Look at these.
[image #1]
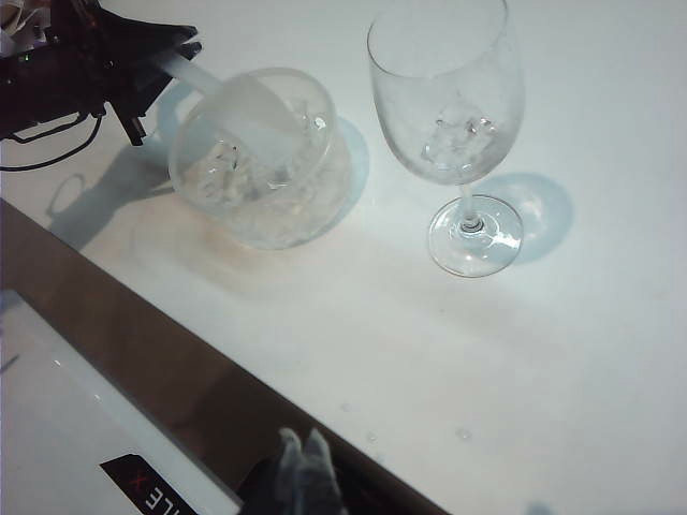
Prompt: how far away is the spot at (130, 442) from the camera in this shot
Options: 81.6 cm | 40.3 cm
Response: 40.3 cm

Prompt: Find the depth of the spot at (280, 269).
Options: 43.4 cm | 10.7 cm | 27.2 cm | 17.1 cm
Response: 43.4 cm

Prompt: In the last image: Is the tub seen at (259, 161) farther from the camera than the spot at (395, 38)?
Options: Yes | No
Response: Yes

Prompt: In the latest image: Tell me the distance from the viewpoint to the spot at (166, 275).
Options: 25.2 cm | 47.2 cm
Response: 47.2 cm

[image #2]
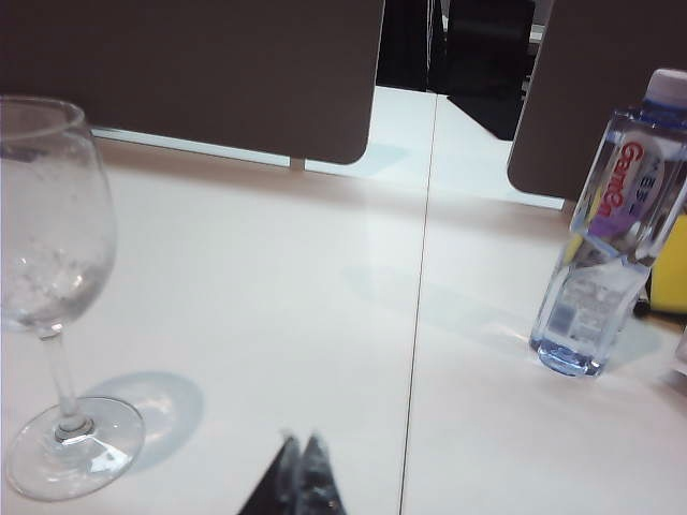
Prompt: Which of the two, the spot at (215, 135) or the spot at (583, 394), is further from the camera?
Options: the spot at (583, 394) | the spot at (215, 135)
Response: the spot at (215, 135)

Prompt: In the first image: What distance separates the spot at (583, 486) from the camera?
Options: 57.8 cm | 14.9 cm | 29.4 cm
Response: 29.4 cm

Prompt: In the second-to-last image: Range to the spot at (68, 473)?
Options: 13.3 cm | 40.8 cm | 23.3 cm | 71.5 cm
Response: 40.8 cm

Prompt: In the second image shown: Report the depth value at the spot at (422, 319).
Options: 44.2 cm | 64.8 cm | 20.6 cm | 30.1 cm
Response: 44.2 cm

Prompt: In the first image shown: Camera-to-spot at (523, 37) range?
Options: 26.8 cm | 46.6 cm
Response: 46.6 cm

